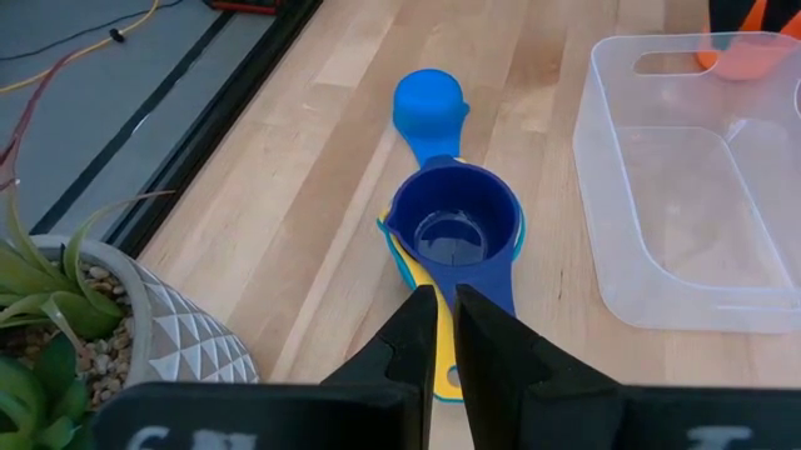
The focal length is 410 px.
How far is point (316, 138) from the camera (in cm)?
37.0
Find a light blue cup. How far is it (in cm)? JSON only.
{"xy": [428, 101], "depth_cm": 34.4}
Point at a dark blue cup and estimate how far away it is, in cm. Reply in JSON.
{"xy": [454, 225], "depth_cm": 28.4}
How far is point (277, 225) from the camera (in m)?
0.321
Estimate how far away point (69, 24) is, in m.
2.120
